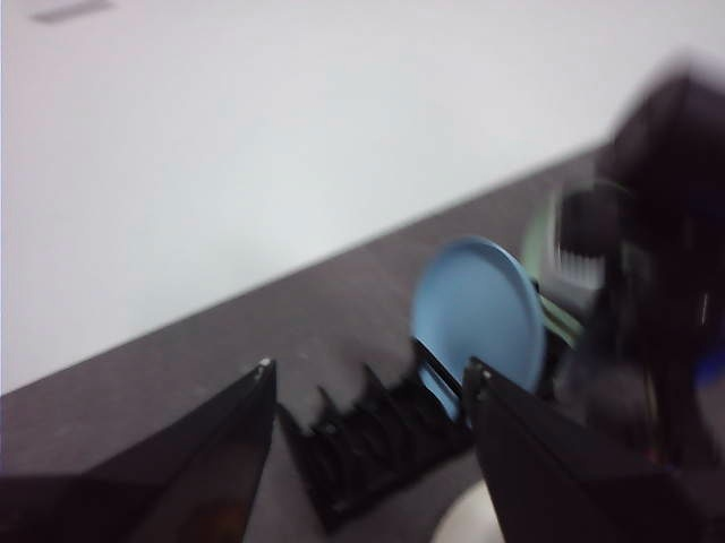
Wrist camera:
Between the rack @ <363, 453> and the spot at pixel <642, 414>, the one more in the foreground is the spot at pixel <642, 414>.
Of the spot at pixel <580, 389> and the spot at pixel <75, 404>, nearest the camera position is the spot at pixel <580, 389>.
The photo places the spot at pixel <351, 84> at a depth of 31.4 inches.
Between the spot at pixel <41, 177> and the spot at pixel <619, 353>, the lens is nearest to the spot at pixel <619, 353>.
